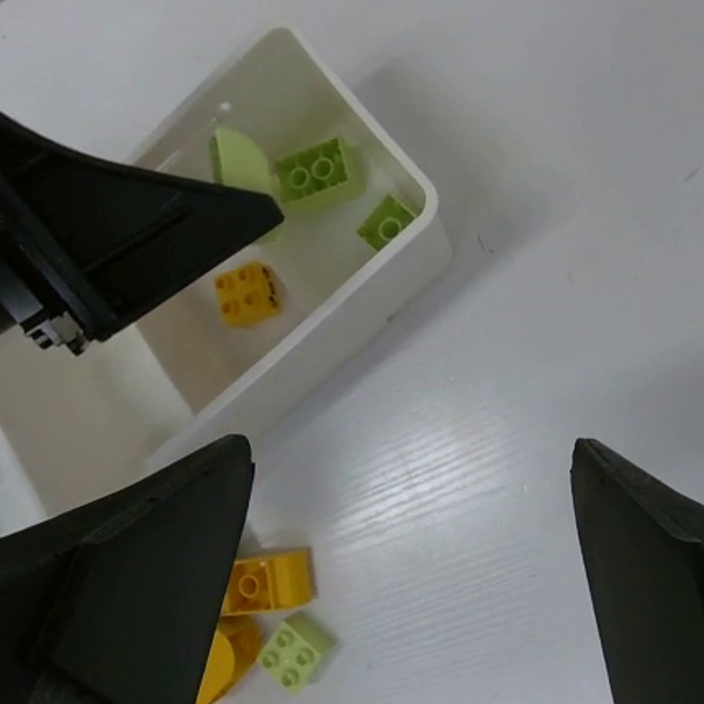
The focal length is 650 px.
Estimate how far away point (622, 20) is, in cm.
36.8
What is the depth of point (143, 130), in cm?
45.3
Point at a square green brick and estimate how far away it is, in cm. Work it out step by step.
Pixel: (297, 649)
Edges: (273, 636), (317, 668)
Span in the image = sqrt((317 - 273)**2 + (668 - 636)**2) = 54 px
True span ~ 3.2 cm
Depth = focal length * true span / span in the image = 650 * 3.2 / 54 = 38.5 cm
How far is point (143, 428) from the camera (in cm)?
43.3
